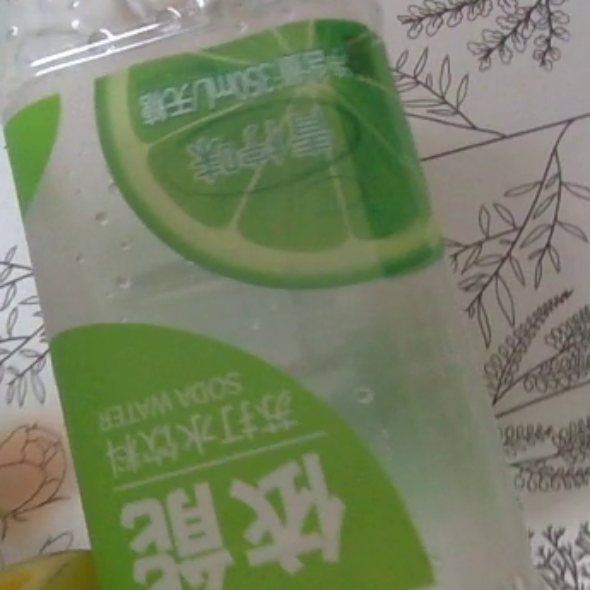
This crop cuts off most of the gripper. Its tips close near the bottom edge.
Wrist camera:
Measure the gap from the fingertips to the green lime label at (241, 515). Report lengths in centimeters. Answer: around 2.7cm
